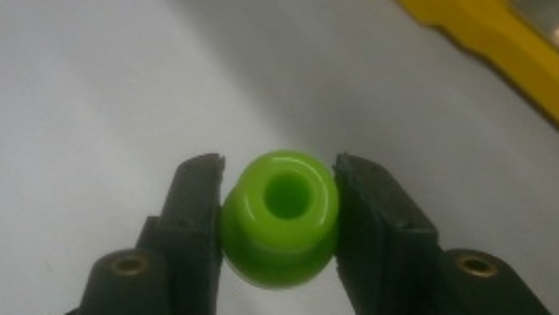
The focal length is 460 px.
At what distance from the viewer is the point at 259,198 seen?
82mm

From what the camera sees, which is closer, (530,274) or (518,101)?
(530,274)

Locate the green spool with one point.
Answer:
(280, 217)

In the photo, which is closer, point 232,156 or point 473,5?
point 232,156

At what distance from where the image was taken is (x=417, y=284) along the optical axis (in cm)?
7.4

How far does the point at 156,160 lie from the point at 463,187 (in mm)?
120

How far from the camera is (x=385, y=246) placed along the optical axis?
0.074m

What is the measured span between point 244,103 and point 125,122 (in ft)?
0.161

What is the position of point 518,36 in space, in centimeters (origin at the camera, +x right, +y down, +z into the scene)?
(9.6, -4.9, 19.3)

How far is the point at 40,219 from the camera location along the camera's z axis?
0.156 meters

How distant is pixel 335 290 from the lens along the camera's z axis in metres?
0.159

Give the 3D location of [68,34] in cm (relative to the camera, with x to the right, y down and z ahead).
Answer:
(-9.3, -5.4, 19.4)

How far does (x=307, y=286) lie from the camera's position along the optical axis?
15.9 centimetres

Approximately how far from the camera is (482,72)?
0.213 m

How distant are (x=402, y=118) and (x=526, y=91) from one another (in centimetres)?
5.3

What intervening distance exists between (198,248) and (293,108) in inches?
5.03

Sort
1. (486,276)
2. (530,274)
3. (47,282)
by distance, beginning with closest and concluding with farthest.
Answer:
1. (486,276)
2. (47,282)
3. (530,274)

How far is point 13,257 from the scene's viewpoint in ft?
0.488
